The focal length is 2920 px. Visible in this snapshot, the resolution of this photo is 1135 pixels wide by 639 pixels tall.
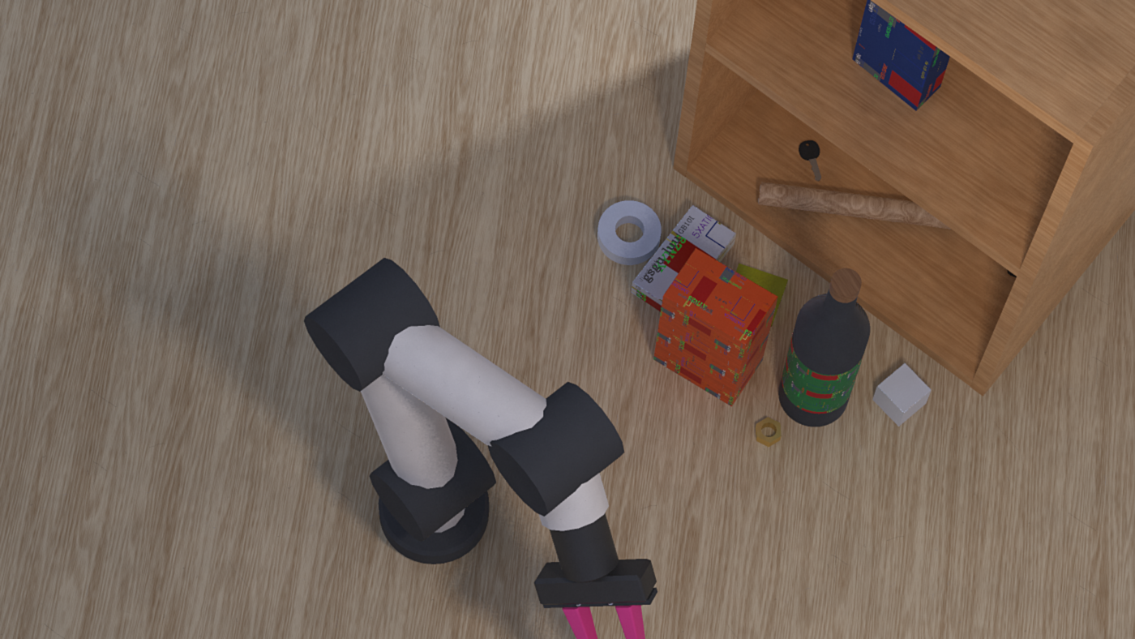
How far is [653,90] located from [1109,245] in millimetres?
534

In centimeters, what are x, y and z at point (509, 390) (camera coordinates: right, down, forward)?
(-5.4, 6.7, 273.7)

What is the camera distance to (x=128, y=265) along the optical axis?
317.0 centimetres

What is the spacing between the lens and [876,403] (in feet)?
10.27

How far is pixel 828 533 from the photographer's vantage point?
3.07m

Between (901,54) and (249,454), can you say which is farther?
(249,454)

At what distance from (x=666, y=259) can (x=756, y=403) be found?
0.18m

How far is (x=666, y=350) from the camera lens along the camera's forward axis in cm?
310.3

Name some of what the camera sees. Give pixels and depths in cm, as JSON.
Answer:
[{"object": "nut", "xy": [771, 425], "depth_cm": 311.2}, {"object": "cube", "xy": [901, 394], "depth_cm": 309.4}]

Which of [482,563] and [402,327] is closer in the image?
[402,327]

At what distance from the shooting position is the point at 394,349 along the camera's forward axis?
273.3 centimetres

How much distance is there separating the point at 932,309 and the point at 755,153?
0.863ft

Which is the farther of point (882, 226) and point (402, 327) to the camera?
point (882, 226)

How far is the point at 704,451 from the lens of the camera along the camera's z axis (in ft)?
10.19

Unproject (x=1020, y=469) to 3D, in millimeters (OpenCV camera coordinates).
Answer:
(483, 159, 3109)

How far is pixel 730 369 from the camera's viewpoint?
3043mm

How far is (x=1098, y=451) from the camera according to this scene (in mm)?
3119

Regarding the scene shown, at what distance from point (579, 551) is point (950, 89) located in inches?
23.88
